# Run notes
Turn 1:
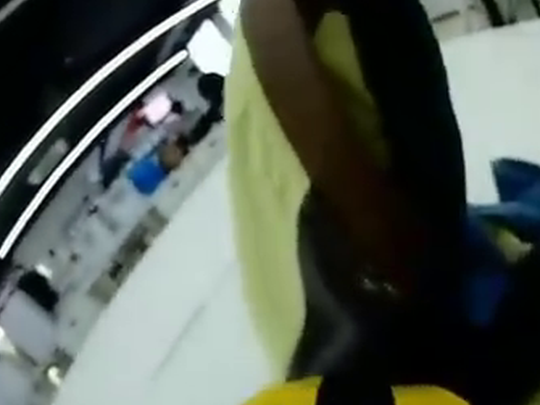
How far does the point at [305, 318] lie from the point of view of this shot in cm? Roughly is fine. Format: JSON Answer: {"estimate_cm": 11}
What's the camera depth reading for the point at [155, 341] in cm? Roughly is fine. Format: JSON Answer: {"estimate_cm": 47}
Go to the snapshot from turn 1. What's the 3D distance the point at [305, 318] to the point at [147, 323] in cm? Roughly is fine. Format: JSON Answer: {"estimate_cm": 52}
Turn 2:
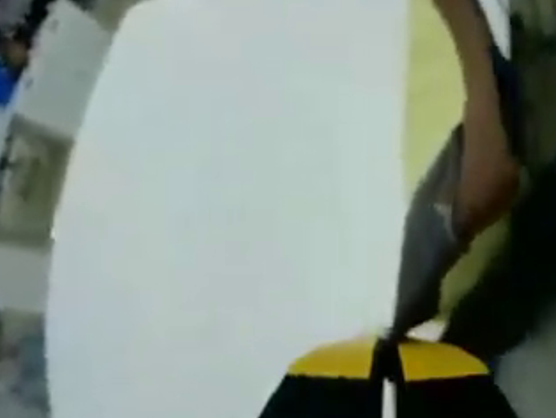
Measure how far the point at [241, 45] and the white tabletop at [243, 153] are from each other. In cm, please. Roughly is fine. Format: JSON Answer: {"estimate_cm": 26}
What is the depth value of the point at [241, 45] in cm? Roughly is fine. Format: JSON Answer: {"estimate_cm": 76}
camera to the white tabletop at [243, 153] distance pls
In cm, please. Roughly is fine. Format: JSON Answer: {"estimate_cm": 68}
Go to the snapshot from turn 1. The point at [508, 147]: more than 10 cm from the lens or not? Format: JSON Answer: {"estimate": true}
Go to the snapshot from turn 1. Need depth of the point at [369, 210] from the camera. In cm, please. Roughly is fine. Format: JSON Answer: {"estimate_cm": 9}
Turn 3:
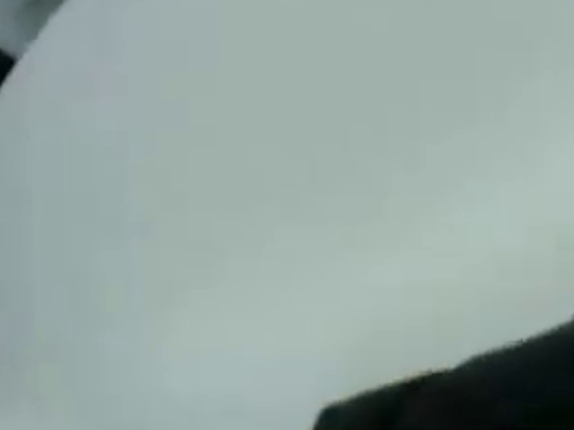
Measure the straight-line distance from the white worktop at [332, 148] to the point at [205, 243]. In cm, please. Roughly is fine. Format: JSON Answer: {"estimate_cm": 8}
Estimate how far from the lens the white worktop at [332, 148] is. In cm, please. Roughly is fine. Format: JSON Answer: {"estimate_cm": 18}
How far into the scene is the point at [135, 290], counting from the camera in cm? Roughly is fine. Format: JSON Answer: {"estimate_cm": 23}
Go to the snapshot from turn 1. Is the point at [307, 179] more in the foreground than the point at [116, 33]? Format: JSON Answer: {"estimate": true}
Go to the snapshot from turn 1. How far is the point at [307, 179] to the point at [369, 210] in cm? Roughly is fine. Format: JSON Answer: {"estimate_cm": 2}
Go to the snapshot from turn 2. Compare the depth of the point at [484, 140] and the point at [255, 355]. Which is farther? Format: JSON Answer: {"estimate": "point at [255, 355]"}
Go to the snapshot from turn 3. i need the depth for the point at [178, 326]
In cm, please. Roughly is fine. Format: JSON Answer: {"estimate_cm": 20}
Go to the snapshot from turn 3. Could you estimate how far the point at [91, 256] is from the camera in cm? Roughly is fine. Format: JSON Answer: {"estimate_cm": 26}
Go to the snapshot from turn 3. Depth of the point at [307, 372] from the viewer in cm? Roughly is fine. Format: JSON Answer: {"estimate_cm": 15}
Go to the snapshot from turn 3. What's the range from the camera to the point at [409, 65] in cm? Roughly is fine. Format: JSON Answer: {"estimate_cm": 18}
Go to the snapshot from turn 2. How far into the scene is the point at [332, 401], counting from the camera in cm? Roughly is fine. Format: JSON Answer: {"estimate_cm": 8}
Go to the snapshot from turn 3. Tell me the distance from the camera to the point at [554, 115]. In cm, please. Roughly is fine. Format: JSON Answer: {"estimate_cm": 13}
